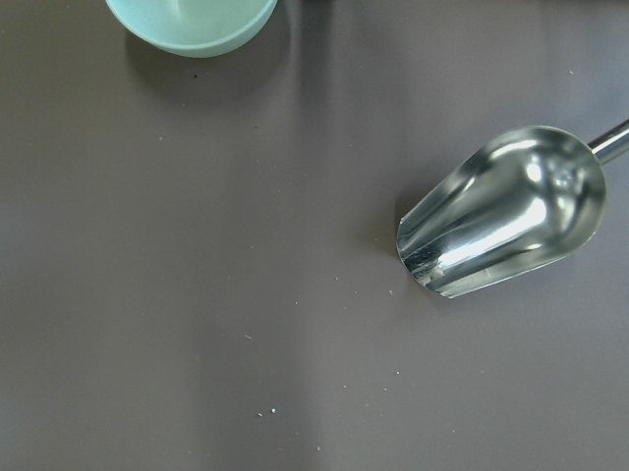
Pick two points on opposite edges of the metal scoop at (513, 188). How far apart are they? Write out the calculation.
True size ~ 9.8 cm
Opposite edges: (496, 138), (541, 266)
Apparent size = sqrt((541 - 496)**2 + (266 - 138)**2) = 136 px
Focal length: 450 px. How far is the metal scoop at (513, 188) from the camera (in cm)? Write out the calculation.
Depth = focal length * true size / apparent size = 450 * 9.8 / 136 = 32.4 cm
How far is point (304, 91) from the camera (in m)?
0.365
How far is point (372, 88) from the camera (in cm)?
36.3
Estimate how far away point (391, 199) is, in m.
0.359
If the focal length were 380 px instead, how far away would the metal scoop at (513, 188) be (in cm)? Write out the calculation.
Depth = focal length * true size / apparent size = 380 * 9.8 / 136 = 27.4 cm
